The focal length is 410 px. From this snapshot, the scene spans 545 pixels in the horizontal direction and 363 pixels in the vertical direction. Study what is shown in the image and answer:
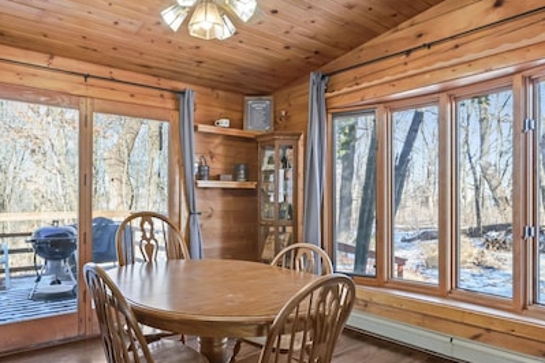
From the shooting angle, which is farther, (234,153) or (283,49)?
(234,153)

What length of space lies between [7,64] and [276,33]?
2.16 m

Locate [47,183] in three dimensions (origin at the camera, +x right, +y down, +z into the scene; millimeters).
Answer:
(-1876, 18, 3237)

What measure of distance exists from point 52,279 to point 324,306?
2.73 m

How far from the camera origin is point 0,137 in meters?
3.05

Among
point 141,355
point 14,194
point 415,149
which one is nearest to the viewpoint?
point 141,355

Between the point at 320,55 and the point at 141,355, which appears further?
the point at 320,55

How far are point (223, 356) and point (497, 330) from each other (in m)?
2.01

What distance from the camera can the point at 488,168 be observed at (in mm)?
3392

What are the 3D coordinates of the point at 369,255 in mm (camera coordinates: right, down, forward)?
(924, 730, 4025)

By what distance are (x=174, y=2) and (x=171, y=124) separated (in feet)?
4.45

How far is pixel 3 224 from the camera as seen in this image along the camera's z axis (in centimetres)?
303

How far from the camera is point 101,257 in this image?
3523mm

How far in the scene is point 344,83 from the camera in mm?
4055

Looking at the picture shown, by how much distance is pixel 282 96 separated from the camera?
15.3 ft

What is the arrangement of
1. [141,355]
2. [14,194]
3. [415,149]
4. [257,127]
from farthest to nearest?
1. [257,127]
2. [415,149]
3. [14,194]
4. [141,355]

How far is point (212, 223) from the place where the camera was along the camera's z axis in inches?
171

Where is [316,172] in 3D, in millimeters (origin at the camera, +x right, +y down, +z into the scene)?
(408, -77, 4035)

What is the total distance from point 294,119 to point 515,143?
208 cm

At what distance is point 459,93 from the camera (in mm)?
3524

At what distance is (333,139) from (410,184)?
0.89 m

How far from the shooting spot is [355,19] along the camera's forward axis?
352cm
